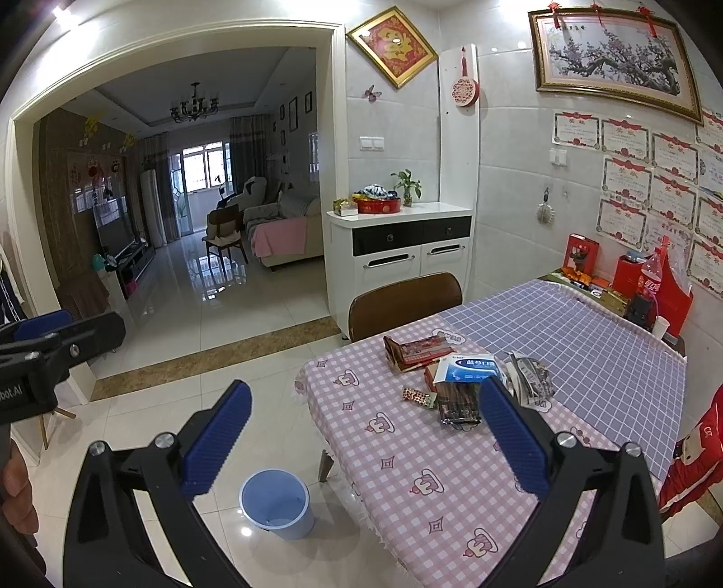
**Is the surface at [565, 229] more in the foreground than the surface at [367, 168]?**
Yes

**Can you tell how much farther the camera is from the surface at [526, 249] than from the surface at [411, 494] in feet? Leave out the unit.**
3.5

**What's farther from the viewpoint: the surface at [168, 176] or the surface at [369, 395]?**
surface at [168, 176]

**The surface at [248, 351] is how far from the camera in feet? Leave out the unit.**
6.0

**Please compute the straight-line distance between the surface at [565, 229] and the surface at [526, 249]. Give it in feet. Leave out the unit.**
1.0

